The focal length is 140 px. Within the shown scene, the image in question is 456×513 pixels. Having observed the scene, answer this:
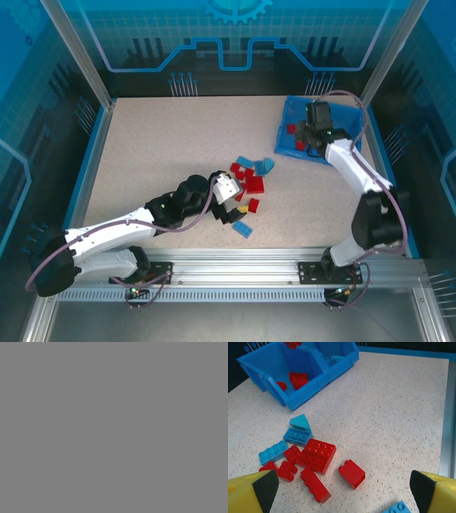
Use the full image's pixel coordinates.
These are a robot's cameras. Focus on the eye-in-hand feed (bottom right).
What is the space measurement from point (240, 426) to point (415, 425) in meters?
0.475

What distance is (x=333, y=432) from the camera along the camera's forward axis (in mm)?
344

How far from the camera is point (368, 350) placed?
1.956 feet

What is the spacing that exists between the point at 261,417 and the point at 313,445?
0.221 metres

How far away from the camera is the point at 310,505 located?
25.0 cm

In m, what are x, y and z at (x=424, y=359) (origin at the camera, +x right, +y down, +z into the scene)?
(0.291, -0.238, 0.482)

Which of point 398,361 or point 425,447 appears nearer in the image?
point 425,447

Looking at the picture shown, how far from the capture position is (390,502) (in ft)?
0.776

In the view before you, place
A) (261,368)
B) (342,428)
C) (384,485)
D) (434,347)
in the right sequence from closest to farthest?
(384,485), (342,428), (261,368), (434,347)

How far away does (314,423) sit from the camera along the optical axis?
1.218 feet

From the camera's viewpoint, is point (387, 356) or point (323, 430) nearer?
point (323, 430)

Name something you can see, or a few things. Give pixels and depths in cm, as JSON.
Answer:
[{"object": "small red brick", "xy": [351, 474], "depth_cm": 24.5}, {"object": "broad red plate", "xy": [317, 454], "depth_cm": 28.9}, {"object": "light-blue brick", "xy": [272, 452], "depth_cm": 30.9}]

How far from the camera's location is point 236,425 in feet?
1.334

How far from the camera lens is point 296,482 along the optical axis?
0.280 m

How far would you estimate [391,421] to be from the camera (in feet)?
1.114

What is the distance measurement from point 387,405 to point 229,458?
0.421 m

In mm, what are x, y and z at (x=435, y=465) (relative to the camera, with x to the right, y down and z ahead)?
(180, 73, 264)

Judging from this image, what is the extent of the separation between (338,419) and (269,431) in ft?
0.624
